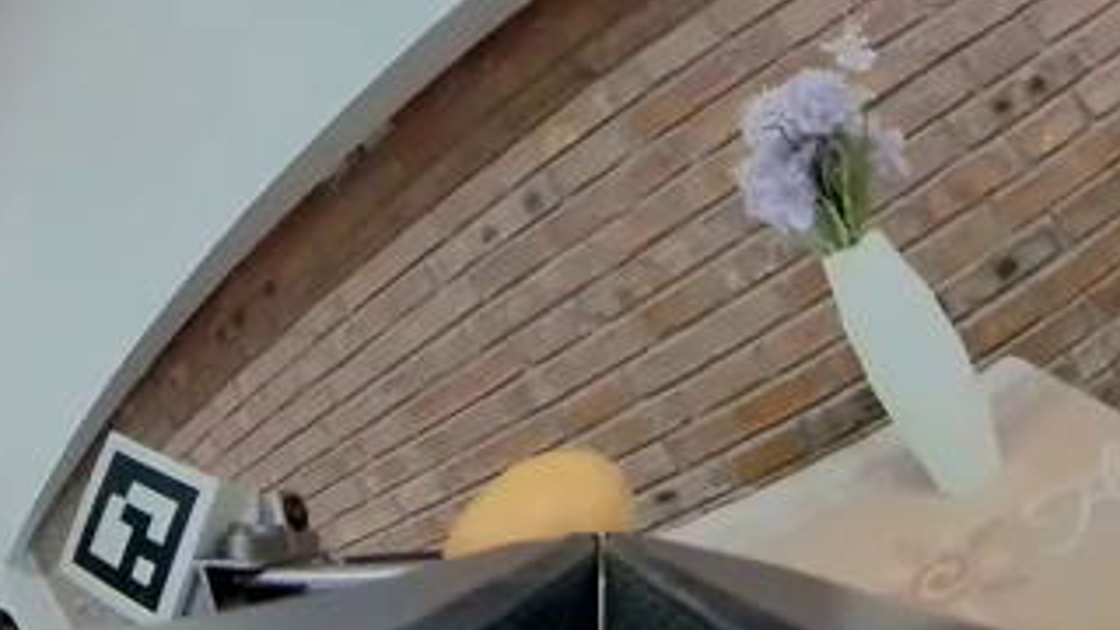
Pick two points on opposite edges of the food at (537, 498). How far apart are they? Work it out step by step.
Physical size ≈ 7.1 cm
Endpoints: (463, 511), (629, 483)
Size in pixels = √((629 - 463)² + (511 - 483)²) = 168 px
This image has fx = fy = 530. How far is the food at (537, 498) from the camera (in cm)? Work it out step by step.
Depth = focal length · physical size / size in pixels = 530 · 7.1 / 168 = 22.4 cm
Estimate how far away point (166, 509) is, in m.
0.165
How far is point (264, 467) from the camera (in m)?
0.975
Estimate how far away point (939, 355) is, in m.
0.331
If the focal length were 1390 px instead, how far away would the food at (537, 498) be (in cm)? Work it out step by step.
Depth = focal length · physical size / size in pixels = 1390 · 7.1 / 168 = 58.7 cm
